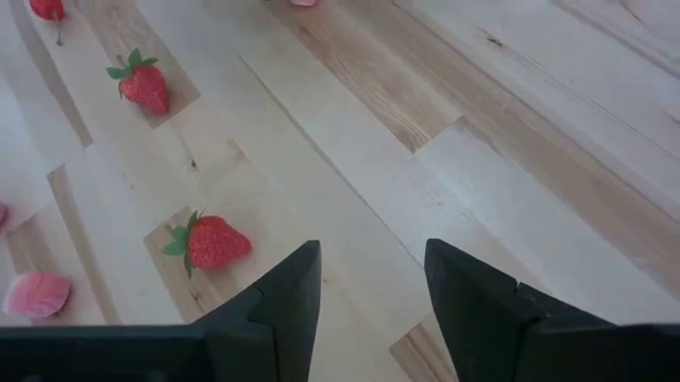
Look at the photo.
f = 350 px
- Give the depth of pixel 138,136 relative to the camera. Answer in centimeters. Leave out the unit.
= 26.6
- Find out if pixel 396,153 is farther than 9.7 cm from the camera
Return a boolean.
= True
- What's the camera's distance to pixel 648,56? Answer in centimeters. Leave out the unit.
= 22.3
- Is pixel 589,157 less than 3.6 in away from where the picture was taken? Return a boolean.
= False
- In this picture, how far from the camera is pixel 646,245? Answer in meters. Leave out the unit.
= 0.185
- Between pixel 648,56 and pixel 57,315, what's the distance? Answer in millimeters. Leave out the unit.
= 422
